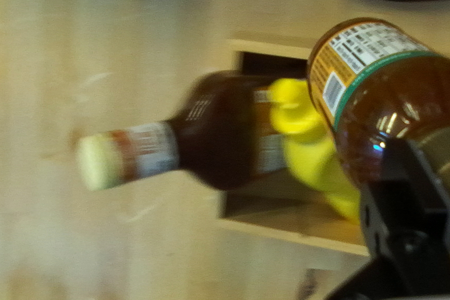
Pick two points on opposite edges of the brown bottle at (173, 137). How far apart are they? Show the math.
Real size ≈ 13.3 cm
Edges: (76, 151), (269, 124)
Apparent size = √((269 - 76)² + (151 - 124)²) = 195 px
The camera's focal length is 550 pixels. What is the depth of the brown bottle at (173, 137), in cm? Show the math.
Depth = focal length × real size / apparent size = 550 × 13.3 / 195 = 37.5 cm
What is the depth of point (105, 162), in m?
0.326
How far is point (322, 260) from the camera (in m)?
0.515
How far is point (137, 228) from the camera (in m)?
0.505
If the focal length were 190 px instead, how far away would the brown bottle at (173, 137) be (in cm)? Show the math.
Depth = focal length × real size / apparent size = 190 × 13.3 / 195 = 13.0 cm
